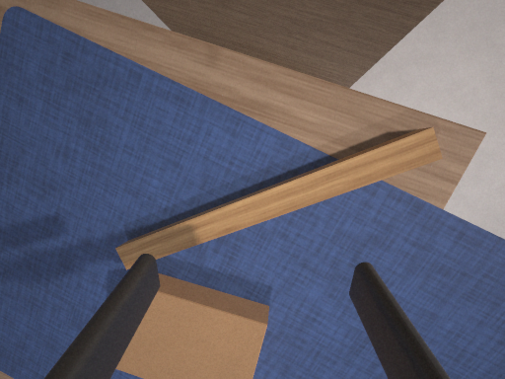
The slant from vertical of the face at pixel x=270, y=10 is 0 deg.
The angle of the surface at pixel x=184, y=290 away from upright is 0 deg.
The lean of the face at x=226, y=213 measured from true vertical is 89 deg.
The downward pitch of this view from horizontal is 77 deg.
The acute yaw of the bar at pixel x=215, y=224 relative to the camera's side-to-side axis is 23 deg.
